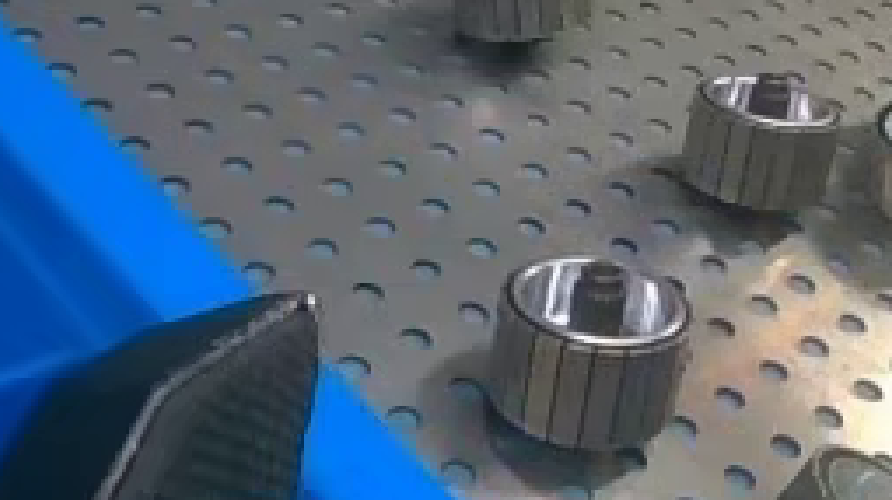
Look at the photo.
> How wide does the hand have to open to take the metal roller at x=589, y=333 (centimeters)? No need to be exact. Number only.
3
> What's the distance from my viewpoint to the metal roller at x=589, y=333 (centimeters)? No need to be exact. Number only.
24
